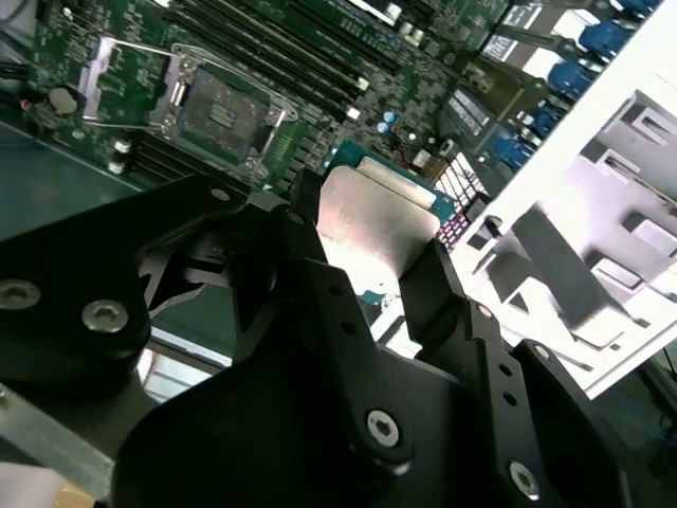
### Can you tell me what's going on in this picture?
A black robotic gripper is holding a computer processor near an open computer case with a green circuit board inside.

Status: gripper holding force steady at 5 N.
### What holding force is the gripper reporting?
The gripper is reporting a holding force of 5 N.

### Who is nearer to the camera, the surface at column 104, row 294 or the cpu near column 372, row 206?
The surface at column 104, row 294.

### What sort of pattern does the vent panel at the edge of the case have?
It has a grid of small openings separated by thin bars.

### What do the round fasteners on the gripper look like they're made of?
They look like they're made of silvery metal.

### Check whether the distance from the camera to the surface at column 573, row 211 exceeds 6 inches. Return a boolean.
True

